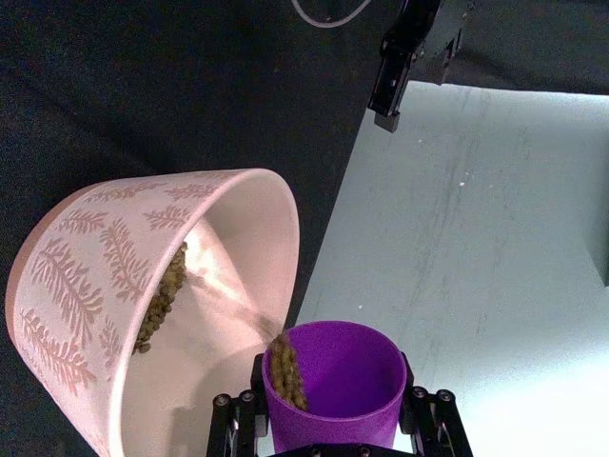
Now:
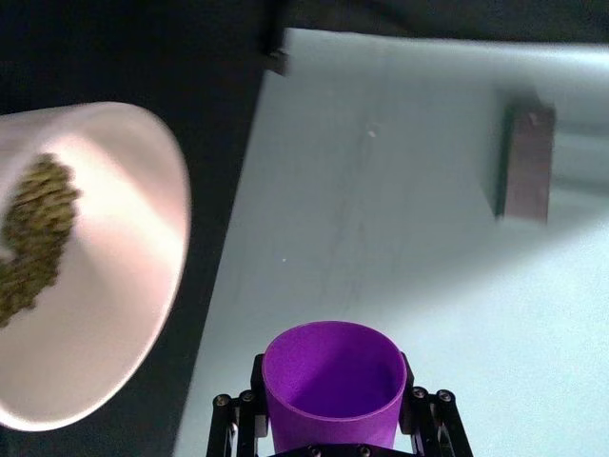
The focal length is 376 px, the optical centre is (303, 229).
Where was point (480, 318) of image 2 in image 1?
[583, 402]
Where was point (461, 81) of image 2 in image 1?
[566, 134]
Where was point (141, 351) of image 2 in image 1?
hidden
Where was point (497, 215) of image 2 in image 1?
[606, 284]
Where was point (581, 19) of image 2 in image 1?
out of view
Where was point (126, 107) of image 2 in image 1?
[265, 174]
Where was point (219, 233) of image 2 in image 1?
[304, 278]
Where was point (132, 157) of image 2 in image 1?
[255, 214]
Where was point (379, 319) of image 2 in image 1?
[459, 384]
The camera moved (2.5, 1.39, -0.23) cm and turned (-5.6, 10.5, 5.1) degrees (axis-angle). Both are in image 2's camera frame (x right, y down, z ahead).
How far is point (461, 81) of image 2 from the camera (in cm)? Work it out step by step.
Match in image 1: (566, 134)
Lens distortion: small
Without the rotation = (566, 134) rotated by (5.6, -10.5, -5.1) degrees = (470, 87)
Parallax in x = 470 − 461 = 9 px, too small to triangulate
Estimated depth ≈ 86.3 cm
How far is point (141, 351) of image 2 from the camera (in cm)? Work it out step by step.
Match in image 1: hidden, so can't triangulate
Estimated depth ≈ 19.9 cm
